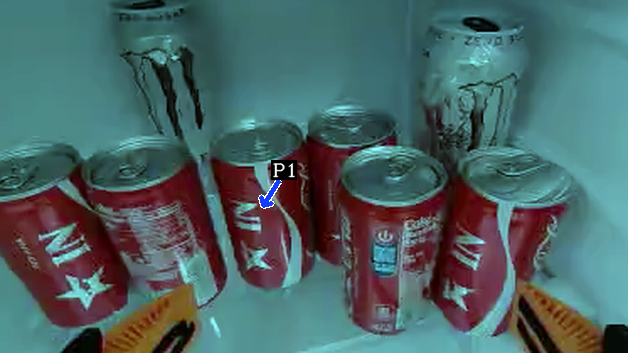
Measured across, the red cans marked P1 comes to 0.051m.
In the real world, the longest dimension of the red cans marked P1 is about 0.110m.
